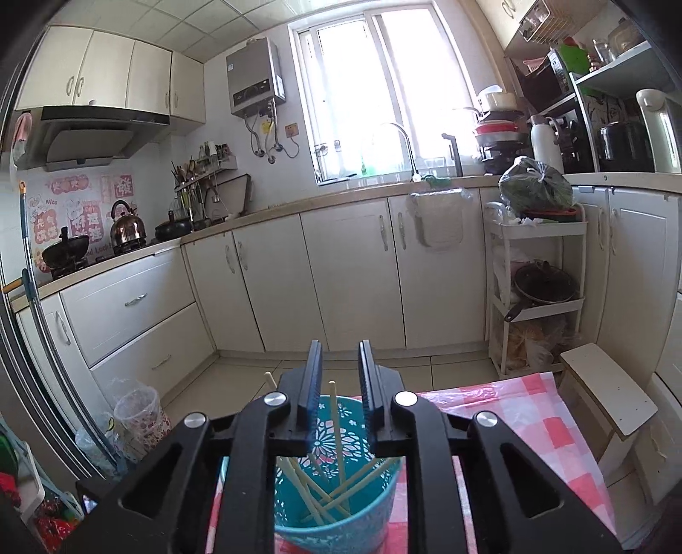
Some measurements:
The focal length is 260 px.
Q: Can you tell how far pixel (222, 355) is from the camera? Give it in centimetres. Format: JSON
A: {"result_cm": 145.8}
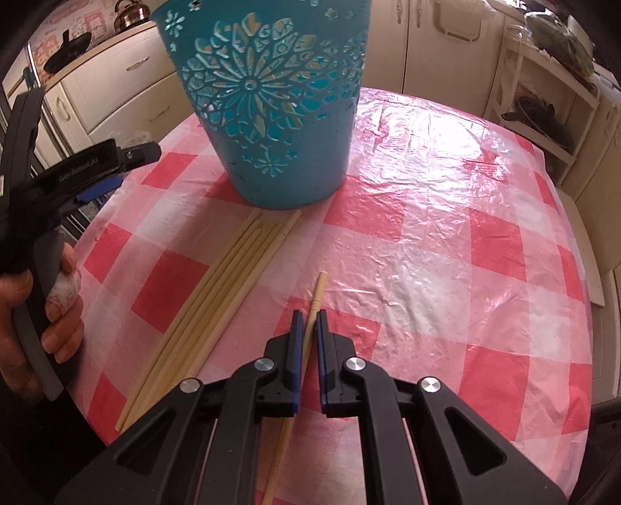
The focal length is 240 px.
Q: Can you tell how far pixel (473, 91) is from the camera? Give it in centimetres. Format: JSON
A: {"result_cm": 60.5}
